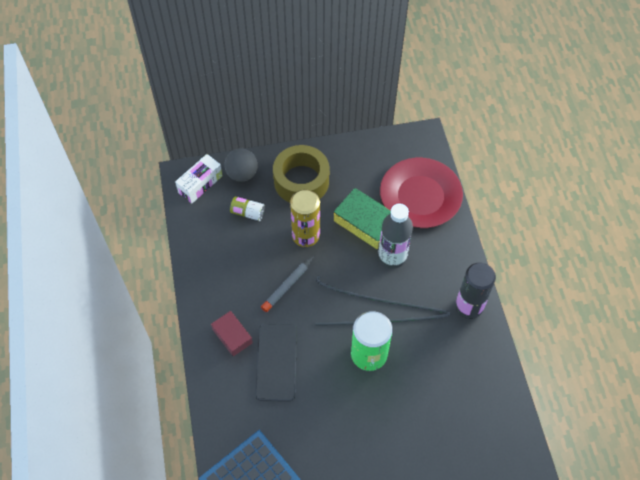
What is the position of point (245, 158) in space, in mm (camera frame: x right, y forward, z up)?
(-148, 1682, 162)

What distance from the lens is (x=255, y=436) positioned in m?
1.461

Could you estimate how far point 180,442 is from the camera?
241.2 cm

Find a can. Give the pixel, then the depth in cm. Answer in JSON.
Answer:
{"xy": [475, 290], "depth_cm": 147.8}

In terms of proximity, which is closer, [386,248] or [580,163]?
[386,248]

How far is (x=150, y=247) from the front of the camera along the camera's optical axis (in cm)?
271.9

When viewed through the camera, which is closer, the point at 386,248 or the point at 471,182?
the point at 386,248

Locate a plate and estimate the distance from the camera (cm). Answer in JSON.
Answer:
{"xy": [423, 191], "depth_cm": 171.6}

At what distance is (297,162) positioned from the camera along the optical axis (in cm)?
173.8

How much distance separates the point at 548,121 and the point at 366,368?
173.9cm

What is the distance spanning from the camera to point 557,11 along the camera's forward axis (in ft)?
10.564

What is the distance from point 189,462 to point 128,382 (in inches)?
19.58

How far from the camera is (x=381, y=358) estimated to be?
1.491 meters

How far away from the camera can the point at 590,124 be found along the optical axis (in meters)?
2.961

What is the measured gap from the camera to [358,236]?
1665mm

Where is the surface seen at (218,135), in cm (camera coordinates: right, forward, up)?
(-27.0, 225.1, 27.8)

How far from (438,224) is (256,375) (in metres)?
0.464

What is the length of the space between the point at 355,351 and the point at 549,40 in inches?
81.31
